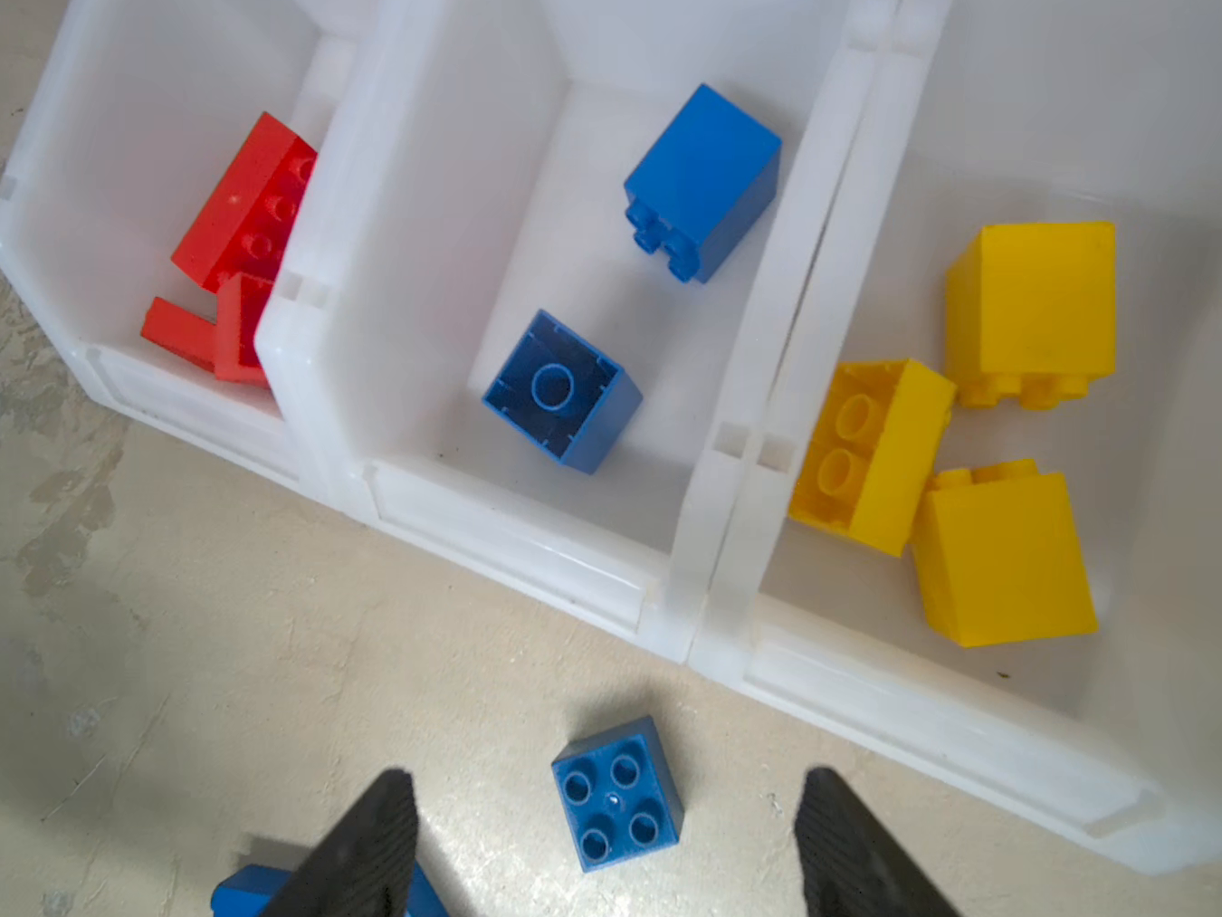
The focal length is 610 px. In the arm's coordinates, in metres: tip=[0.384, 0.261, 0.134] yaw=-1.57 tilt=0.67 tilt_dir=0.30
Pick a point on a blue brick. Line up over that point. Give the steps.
Blue brick: at (614, 778)
Where the gripper would land: (681, 680)
Gap right in the image ~ -0.019 m
Gap up in the image ~ -0.024 m
Image right, in the arm's axes = (cos(yaw), sin(yaw)) = (cos(-1.57), sin(-1.57)) = (0.001, -1.000)
Image up, in the arm's axes = (-sin(yaw), cos(yaw)) = (1.000, 0.001)
Move = gap right * image right + gap up * image up = -0.019 * (0.001, -1.000) + (-0.024) * (1.000, 0.001) = (-0.024, 0.019) m
New position = tip + move = (0.384, 0.261) + (-0.024, 0.019) = (0.360, 0.280) m
Length of the move = sqrt((-0.024)**2 + 0.019**2) = 0.031 m
Lined up to begin with (within 0.02 m)? 0.031 >= 0.02, so no
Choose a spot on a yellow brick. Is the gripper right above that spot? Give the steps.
Yellow brick: at (885, 409)
Where the gripper would land: (681, 680)
Gap right in the image ~ 0.062 m
Gap up in the image ~ 0.075 m
Image right, in the arm's axes = (cos(yaw), sin(yaw)) = (cos(-1.57), sin(-1.57)) = (0.001, -1.000)
Image up, in the arm's axes = (-sin(yaw), cos(yaw)) = (1.000, 0.001)
Move = gap right * image right + gap up * image up = 0.062 * (0.001, -1.000) + 0.075 * (1.000, 0.001) = (0.075, -0.062) m
New position = tip + move = (0.384, 0.261) + (0.075, -0.062) = (0.459, 0.199) m
Length of the move = sqrt(0.075**2 + (-0.062)**2) = 0.097 m
Lined up (within 0.02 m)? 0.097 >= 0.02, so no
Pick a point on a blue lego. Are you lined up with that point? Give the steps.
Blue lego: at (566, 394)
Where the gripper would land: (681, 680)
Gap right in the image ~ -0.029 m
Gap up in the image ~ 0.085 m
Image right, in the arm's axes = (cos(yaw), sin(yaw)) = (cos(-1.57), sin(-1.57)) = (0.001, -1.000)
Image up, in the arm's axes = (-sin(yaw), cos(yaw)) = (1.000, 0.001)
Move = gap right * image right + gap up * image up = -0.029 * (0.001, -1.000) + 0.085 * (1.000, 0.001) = (0.085, 0.029) m
New position = tip + move = (0.384, 0.261) + (0.085, 0.029) = (0.469, 0.290) m
Length of the move = sqrt(0.085**2 + 0.029**2) = 0.090 m
Lined up (within 0.02 m)? 0.090 >= 0.02, so no
